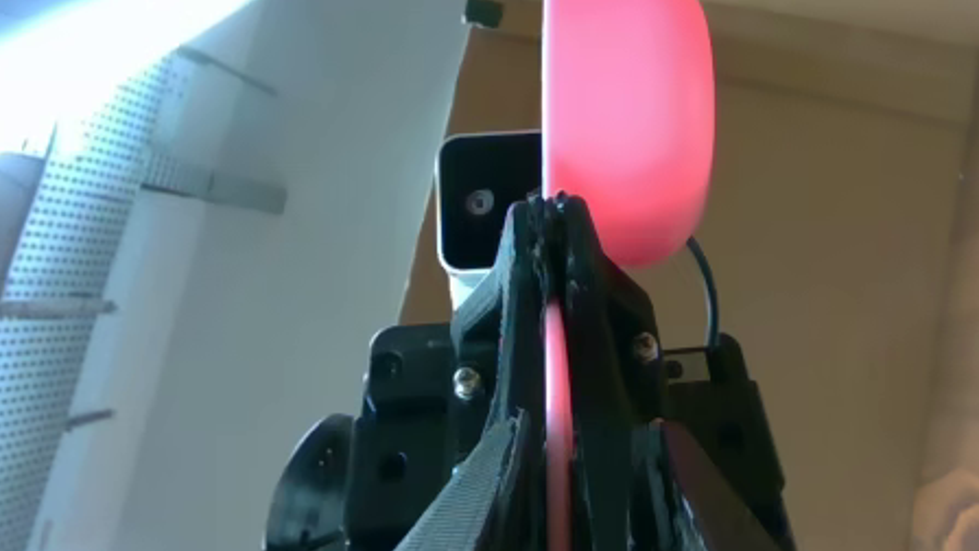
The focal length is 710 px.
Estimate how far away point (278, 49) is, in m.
2.514
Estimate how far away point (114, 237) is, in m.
2.121
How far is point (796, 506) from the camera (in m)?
0.906
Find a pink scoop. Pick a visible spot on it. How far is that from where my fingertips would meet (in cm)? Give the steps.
Where the fingertips would meet: at (590, 454), depth: about 9.5 cm
Pink scoop: at (626, 40), depth: about 13.5 cm
Ahead = object depth - fingertip depth = 13.5 - 9.5 = 4.0 cm
Right of the fingertips: about 0.7 cm
Down from the fingertips: about -6.4 cm
Distance = sqrt(ahead^2 + right^2 + down^2) = sqrt(4.0^2 + 0.7^2 + (-6.4)^2) = 7.6 cm
